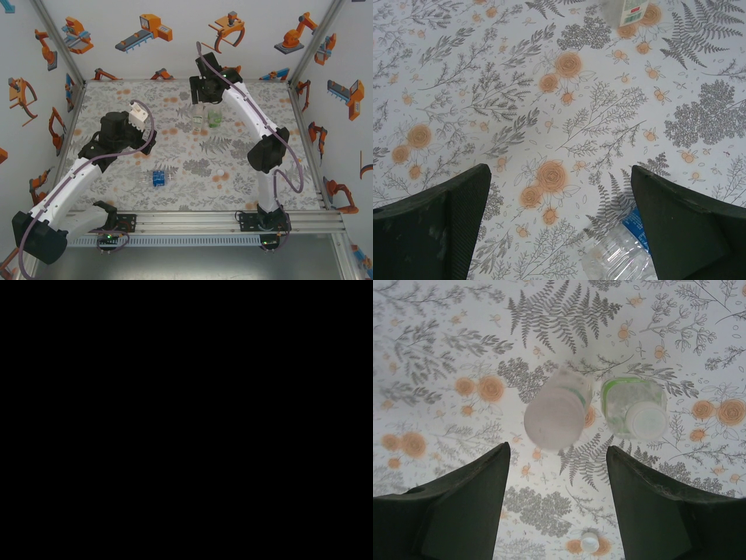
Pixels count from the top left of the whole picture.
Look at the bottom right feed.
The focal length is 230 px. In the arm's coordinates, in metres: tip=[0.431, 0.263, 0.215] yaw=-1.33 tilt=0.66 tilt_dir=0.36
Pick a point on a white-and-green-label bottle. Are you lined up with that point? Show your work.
White-and-green-label bottle: pixel (553, 417)
Going straight down, the gripper lands at: (558, 447)
Offset right in the image ≈ -0.002 m
Offset up in the image ≈ 0.020 m
Image right, in the arm's axes = (cos(yaw), sin(yaw)) = (cos(-1.33), sin(-1.33)) = (0.238, -0.971)
Image up, in the arm's axes = (-sin(yaw), cos(yaw)) = (0.971, 0.238)
Move = offset right · image right + offset up · image up = -0.002 · (0.238, -0.971) + 0.020 · (0.971, 0.238) = (0.019, 0.007) m
New position = tip + move = (0.431, 0.263) + (0.019, 0.007) = (0.450, 0.270) m
Length of the move = √(0.019² + 0.007²) = 0.02025 m
Lined up (within 0.02 m)? 0.02025 ≥ 0.02, so no
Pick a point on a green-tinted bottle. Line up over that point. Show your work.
Green-tinted bottle: pixel (633, 408)
Going straight down, the gripper lands at: (558, 447)
Offset right in the image ≈ 0.057 m
Offset up in the image ≈ 0.020 m
Image right, in the arm's axes = (cos(yaw), sin(yaw)) = (cos(-1.33), sin(-1.33)) = (0.238, -0.971)
Image up, in the arm's axes = (-sin(yaw), cos(yaw)) = (0.971, 0.238)
Move = offset right · image right + offset up · image up = 0.057 · (0.238, -0.971) + 0.020 · (0.971, 0.238) = (0.033, -0.051) m
New position = tip + move = (0.431, 0.263) + (0.033, -0.051) = (0.464, 0.212) m
Length of the move = √(0.033² + (-0.051)²) = 0.061 m
Lined up before the move (within 0.02 m)? 0.061 ≥ 0.02, so no
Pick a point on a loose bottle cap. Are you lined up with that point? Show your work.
Loose bottle cap: pixel (589, 543)
Going straight down, the gripper lands at: (558, 447)
Offset right in the image ≈ 0.032 m
Offset up in the image ≈ -0.235 m
Image right, in the arm's axes = (cos(yaw), sin(yaw)) = (cos(-1.33), sin(-1.33)) = (0.238, -0.971)
Image up, in the arm's axes = (-sin(yaw), cos(yaw)) = (0.971, 0.238)
Move = offset right · image right + offset up · image up = 0.032 · (0.238, -0.971) + (-0.235) · (0.971, 0.238) = (-0.221, -0.087) m
New position = tip + move = (0.431, 0.263) + (-0.221, -0.087) = (0.210, 0.176) m
Length of the move = √((-0.221)² + (-0.087)²) = 0.238 m
Lined up (within 0.02 m)? 0.238 ≥ 0.02, so no
